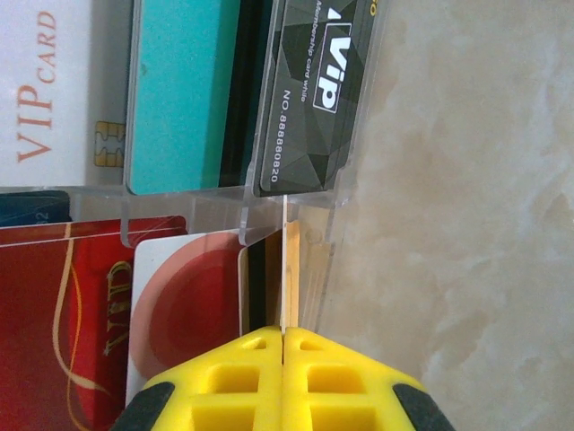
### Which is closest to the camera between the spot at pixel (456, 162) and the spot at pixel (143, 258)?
spot at pixel (143, 258)

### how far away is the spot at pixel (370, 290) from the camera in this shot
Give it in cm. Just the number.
15.5

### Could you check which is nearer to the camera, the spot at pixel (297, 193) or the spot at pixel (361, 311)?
spot at pixel (297, 193)

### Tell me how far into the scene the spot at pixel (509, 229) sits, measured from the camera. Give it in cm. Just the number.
13.9

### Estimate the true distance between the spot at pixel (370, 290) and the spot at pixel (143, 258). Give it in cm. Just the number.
10.1

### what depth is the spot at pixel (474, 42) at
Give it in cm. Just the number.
12.9

